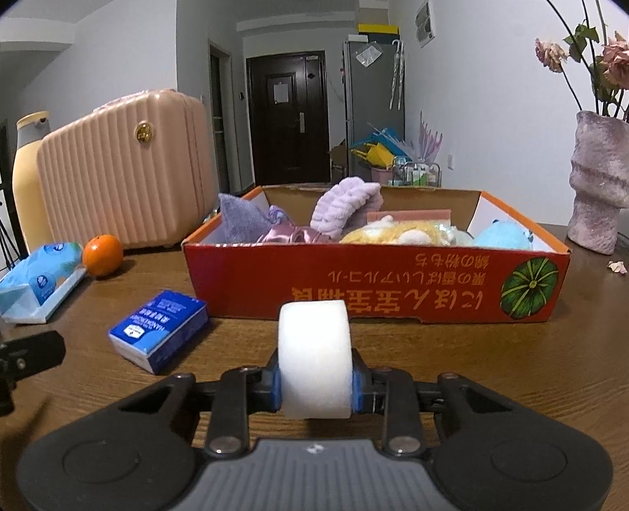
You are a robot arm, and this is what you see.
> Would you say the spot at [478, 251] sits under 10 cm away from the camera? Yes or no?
No
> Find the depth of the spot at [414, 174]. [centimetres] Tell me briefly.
174.2 cm from the camera.
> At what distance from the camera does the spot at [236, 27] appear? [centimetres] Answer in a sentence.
I'd say 345.4 cm.
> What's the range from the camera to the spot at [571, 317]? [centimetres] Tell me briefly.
Roughly 22.0 cm from the viewpoint.
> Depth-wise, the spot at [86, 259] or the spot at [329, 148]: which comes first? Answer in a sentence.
The spot at [86, 259] is closest.
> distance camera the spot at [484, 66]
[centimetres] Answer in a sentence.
It's roughly 104.0 cm from the lens.
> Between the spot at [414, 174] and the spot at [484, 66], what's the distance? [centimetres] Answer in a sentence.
It comes to 82.1 cm.
